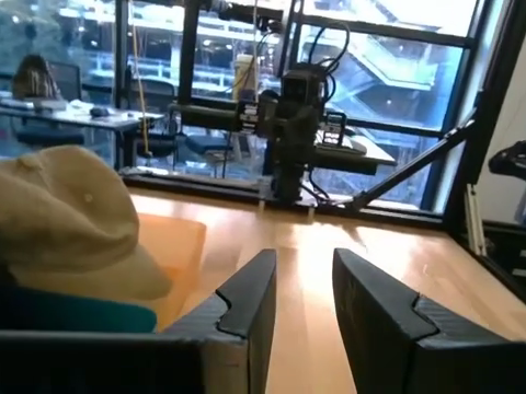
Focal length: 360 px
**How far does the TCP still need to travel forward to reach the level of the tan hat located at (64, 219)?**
Approx. 18 centimeters

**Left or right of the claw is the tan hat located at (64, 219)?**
Left

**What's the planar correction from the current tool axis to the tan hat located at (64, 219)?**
Left by 18 centimeters, then down by 6 centimeters

